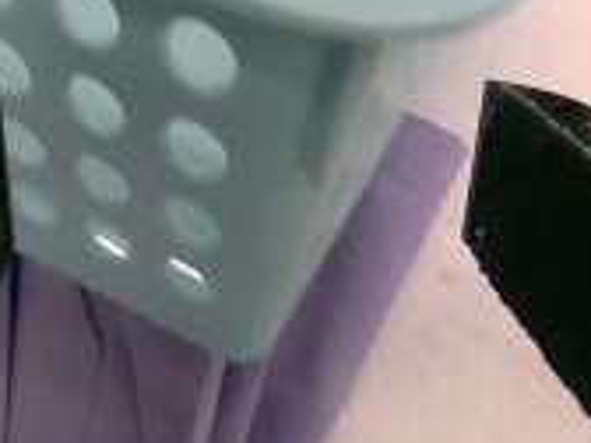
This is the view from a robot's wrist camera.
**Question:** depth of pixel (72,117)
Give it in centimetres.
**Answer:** 10.1 cm

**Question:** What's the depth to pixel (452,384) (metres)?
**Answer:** 0.175 m

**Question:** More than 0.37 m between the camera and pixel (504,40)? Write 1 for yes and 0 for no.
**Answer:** 0

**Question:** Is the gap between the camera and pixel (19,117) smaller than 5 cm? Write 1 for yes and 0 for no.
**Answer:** 0

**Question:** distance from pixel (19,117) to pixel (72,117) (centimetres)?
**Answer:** 1.2 cm

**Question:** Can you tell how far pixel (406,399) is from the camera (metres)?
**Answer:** 0.173 m

